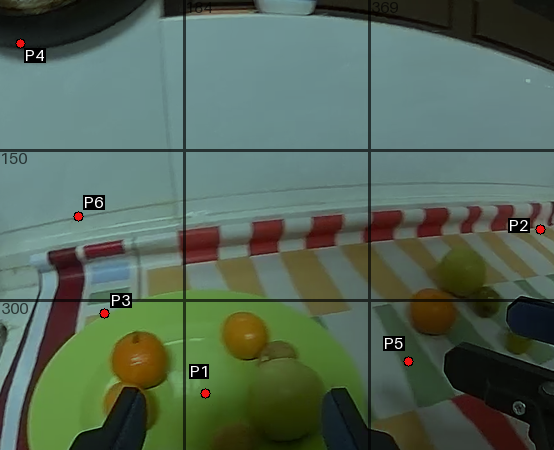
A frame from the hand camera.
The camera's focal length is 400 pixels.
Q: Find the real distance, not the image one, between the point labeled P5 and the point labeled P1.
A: approx. 15.9 centimetres
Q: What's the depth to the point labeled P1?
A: approx. 24.6 centimetres
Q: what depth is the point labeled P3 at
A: approx. 32.6 centimetres
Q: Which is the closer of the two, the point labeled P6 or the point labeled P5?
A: the point labeled P5
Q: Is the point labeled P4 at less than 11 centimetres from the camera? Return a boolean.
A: false
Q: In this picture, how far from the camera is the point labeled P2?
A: approx. 52.9 centimetres
